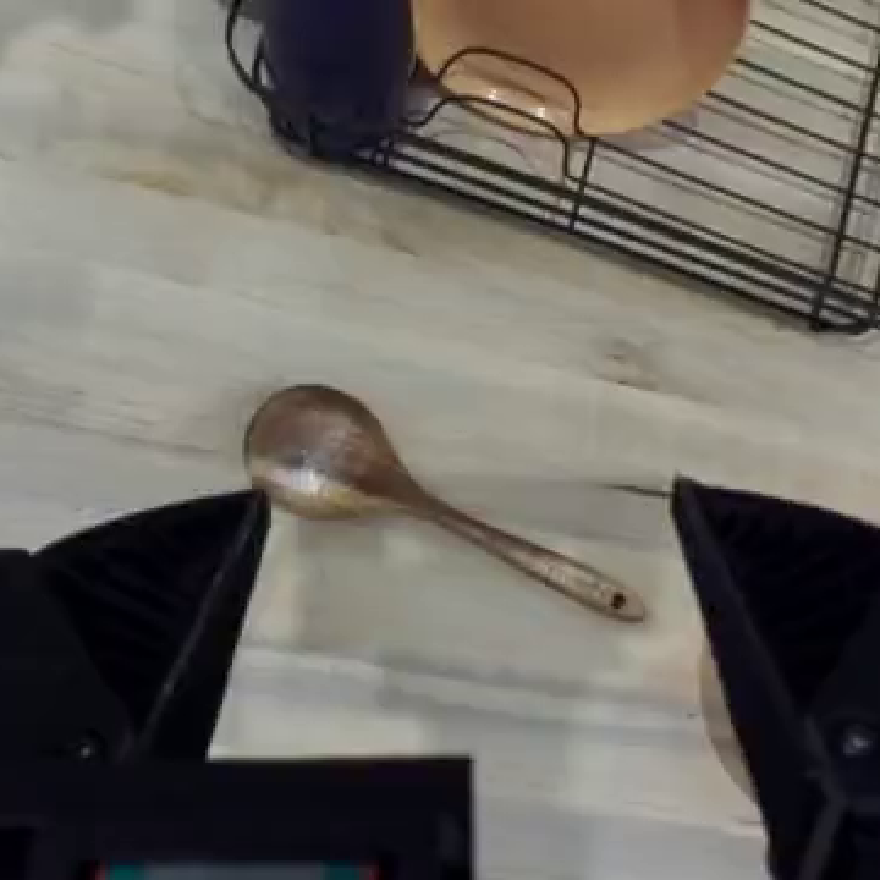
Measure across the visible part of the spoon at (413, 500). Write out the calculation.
Actual size ≈ 23.9 cm
Opposite edges: (253, 420), (645, 616)
Apparent size = √((645 - 253)² + (616 - 420)²) = 438 px
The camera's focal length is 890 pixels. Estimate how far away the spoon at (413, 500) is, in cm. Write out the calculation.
Depth = focal length × actual size / apparent size = 890 × 23.9 / 438 = 48.6 cm
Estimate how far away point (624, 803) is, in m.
0.497
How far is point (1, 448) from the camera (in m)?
0.456
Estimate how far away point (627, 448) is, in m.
0.516
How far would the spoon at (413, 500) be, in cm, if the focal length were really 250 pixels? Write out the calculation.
Depth = focal length × actual size / apparent size = 250 × 23.9 / 438 = 13.6 cm
